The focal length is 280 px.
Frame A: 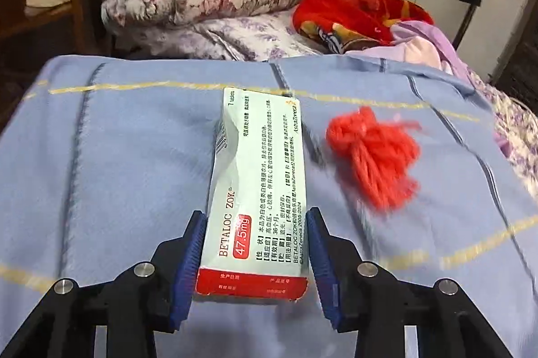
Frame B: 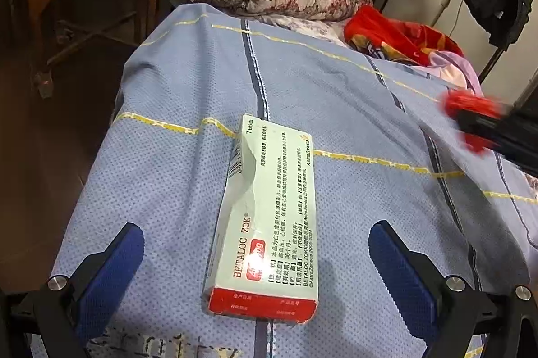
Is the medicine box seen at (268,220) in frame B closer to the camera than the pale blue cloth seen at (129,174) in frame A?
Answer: yes
